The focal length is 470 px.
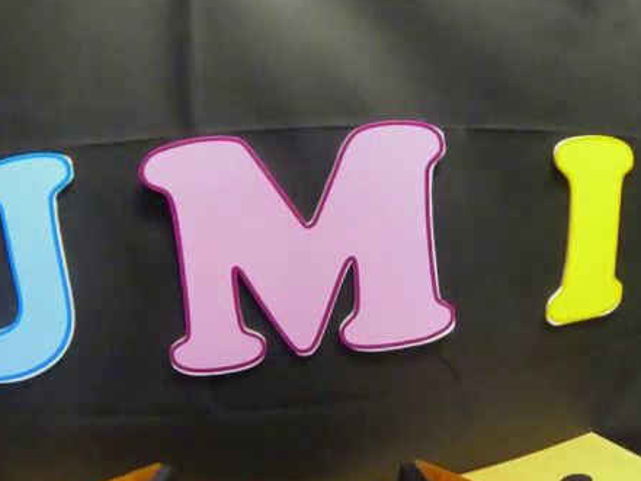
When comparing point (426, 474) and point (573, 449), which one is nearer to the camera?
point (426, 474)

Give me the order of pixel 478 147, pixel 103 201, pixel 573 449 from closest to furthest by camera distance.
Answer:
pixel 103 201, pixel 478 147, pixel 573 449

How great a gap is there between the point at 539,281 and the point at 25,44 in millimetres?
776

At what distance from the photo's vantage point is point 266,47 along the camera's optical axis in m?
0.52

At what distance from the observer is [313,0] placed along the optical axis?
52.7 centimetres

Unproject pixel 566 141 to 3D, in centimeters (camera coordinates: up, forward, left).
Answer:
(16.3, 58.8, -35.3)

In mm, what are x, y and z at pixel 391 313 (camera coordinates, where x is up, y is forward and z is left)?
(-100, 557, -88)

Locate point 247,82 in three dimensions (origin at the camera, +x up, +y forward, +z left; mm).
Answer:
(213, 515, 83)

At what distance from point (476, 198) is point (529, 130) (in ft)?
0.47

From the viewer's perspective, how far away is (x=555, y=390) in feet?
2.08

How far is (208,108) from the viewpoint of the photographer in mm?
508

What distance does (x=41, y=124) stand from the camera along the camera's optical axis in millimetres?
470

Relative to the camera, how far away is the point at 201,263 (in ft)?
1.69

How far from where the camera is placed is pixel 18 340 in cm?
47.8

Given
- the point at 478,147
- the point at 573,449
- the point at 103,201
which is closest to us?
the point at 103,201

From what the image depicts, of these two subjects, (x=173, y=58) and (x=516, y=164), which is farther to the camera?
(x=516, y=164)

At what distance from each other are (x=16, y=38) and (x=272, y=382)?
24.13 inches

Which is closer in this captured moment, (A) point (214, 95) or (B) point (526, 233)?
(A) point (214, 95)

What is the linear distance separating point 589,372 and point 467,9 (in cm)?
65.4

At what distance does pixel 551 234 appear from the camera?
592mm

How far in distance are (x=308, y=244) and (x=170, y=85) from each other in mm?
270

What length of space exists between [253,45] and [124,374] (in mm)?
486

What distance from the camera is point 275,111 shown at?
521 mm
